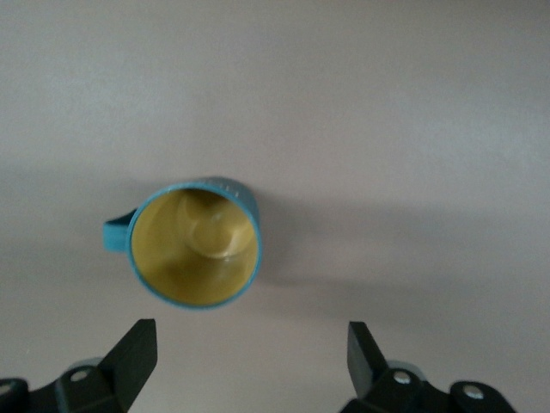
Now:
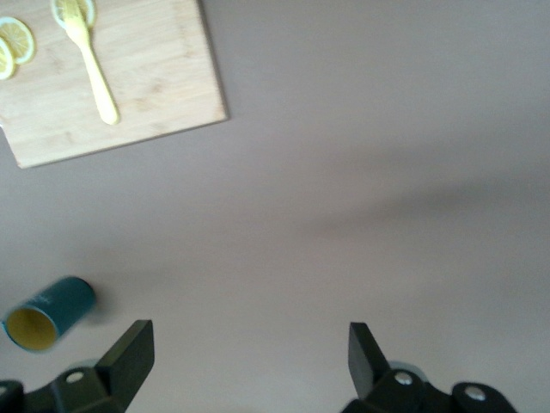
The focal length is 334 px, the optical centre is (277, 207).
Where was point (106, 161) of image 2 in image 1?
out of view
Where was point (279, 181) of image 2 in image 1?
out of view
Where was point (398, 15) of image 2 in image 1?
[215, 73]
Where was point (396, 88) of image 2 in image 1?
[187, 173]
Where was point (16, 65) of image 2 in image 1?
out of view
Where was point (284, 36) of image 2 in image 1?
[40, 32]
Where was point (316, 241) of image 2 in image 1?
[14, 352]
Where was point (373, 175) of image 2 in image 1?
[124, 283]
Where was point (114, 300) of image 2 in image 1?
out of view
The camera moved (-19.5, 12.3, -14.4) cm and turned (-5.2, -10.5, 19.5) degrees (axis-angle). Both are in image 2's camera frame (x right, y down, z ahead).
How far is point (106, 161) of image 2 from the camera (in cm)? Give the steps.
Match in image 1: out of view, so can't triangulate
Depth by eye: about 50.8 cm
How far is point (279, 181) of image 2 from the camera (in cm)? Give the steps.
Match in image 1: out of view, so can't triangulate
Depth by eye: about 49.2 cm
